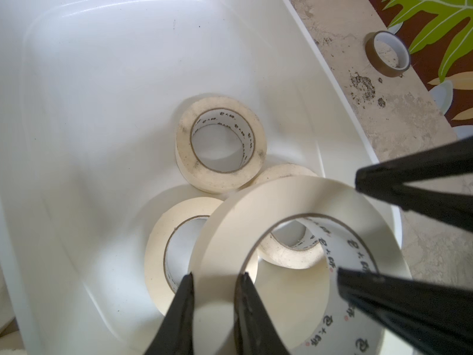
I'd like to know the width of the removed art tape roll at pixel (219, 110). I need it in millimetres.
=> roughly 112 mm
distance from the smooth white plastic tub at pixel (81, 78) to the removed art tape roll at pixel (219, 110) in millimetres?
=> roughly 184 mm
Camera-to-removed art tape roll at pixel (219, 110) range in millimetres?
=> roughly 253 mm
